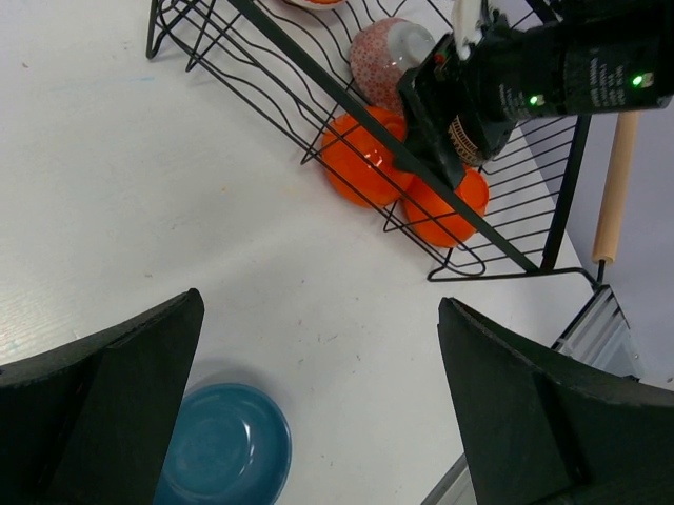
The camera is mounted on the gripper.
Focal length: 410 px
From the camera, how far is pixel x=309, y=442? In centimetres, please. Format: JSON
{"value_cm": 40.0}

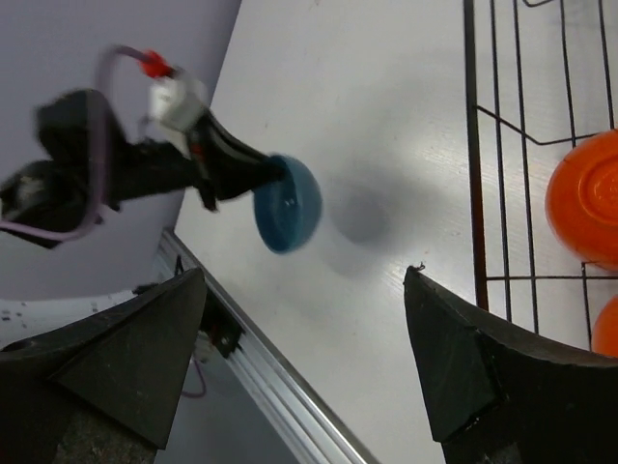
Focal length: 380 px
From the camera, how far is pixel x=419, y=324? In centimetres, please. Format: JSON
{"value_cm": 12.5}

